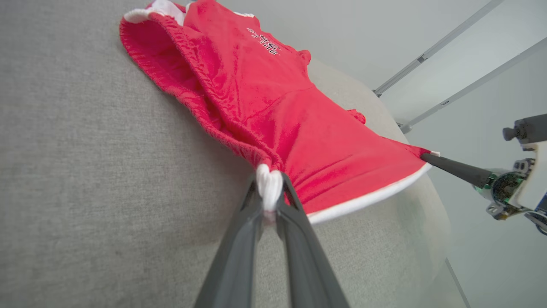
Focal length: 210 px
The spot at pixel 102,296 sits 9.7 cm from the camera.
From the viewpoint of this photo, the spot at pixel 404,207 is 35.7 cm away.
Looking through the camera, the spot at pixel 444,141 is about 106.0 cm away.
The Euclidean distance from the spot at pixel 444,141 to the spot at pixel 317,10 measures 91.9 cm.
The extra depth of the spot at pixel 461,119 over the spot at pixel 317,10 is 34.1 cm.
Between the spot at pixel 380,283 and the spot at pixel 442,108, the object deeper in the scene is the spot at pixel 442,108.
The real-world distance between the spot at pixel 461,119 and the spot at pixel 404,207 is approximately 99.5 cm.
